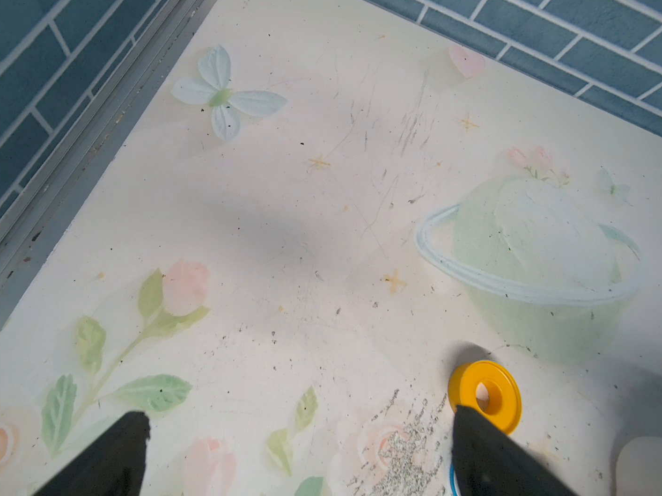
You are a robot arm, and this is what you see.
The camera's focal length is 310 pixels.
**Question:** Along the line the hand is pointing, how far ahead of the fingertips does the yellow sealing tape roll lie?
(A) 3.3 centimetres
(B) 6.6 centimetres
(C) 1.6 centimetres
(D) 13.2 centimetres
**Answer:** D

**Question:** Does reaching the yellow sealing tape roll mean moving the hand left or right?
(A) left
(B) right
**Answer:** B

